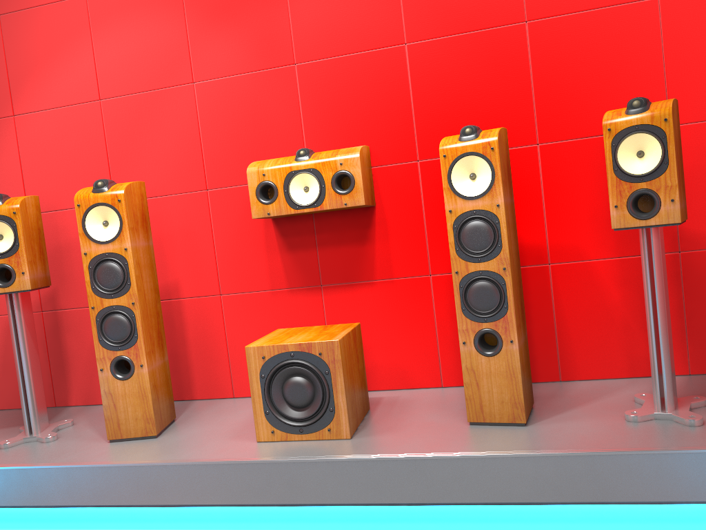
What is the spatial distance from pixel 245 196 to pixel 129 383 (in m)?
0.97

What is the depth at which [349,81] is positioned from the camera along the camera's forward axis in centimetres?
269

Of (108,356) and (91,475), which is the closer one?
(91,475)

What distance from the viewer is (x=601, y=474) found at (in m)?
1.82

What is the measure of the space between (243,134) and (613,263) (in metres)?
1.71

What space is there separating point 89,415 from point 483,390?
1.91 metres

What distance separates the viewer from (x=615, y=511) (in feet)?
6.42

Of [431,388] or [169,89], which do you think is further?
[169,89]

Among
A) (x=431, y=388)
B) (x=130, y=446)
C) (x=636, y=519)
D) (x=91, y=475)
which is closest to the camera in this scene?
(x=636, y=519)

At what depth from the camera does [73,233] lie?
3.06 meters

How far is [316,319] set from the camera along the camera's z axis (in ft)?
9.22

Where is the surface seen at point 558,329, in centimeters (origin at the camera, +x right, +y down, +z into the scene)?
(87, 27, 257)

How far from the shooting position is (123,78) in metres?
2.93

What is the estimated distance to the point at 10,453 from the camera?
246 cm

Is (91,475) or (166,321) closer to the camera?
(91,475)

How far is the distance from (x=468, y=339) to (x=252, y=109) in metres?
1.45

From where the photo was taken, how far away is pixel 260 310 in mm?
2867

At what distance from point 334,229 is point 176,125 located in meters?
0.91

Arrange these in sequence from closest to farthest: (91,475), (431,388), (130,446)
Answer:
1. (91,475)
2. (130,446)
3. (431,388)

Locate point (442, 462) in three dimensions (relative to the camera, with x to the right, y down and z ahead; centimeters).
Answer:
(28, 62, 192)

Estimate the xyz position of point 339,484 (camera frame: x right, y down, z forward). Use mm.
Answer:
(-44, 721, 2007)

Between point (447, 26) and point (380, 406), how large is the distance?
1.61 meters

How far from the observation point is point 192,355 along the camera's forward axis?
2968 millimetres
